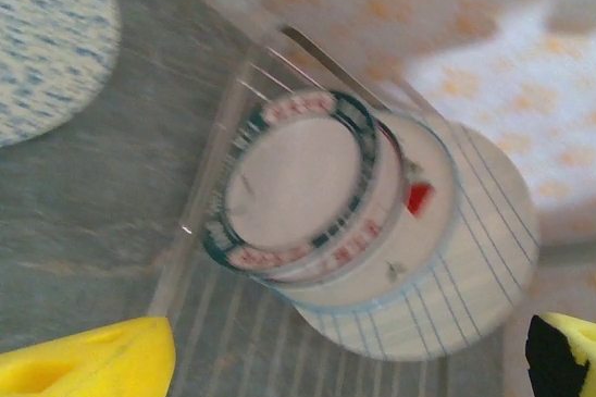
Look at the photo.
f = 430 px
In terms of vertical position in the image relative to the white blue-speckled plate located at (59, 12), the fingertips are further down.
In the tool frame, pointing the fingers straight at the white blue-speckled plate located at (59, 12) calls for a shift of 22.9 cm left and 4.5 cm up.
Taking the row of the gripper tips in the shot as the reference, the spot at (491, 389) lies below it.
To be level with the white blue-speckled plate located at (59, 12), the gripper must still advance 28.4 cm.
